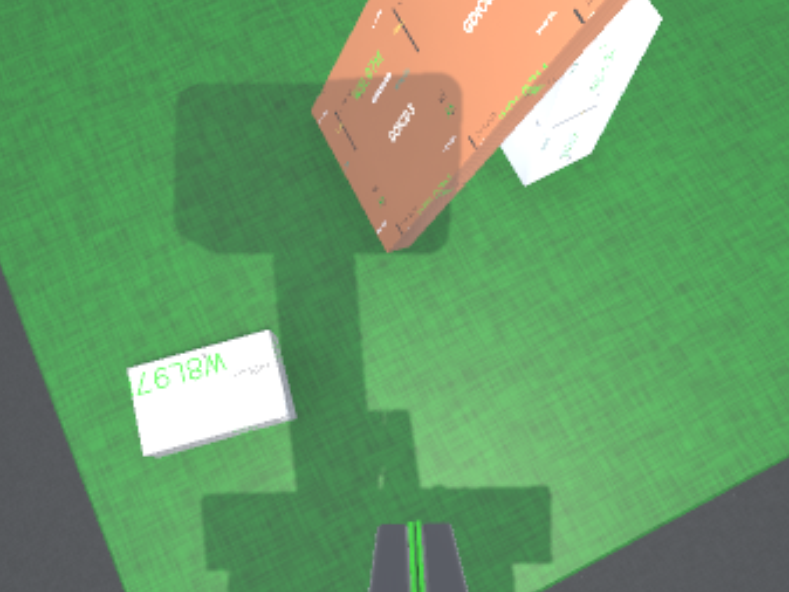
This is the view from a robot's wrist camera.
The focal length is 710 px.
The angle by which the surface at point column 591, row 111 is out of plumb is 0 deg.
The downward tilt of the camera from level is 76 deg.
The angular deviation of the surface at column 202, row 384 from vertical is 90 deg.
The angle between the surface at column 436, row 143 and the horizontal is 59 deg.
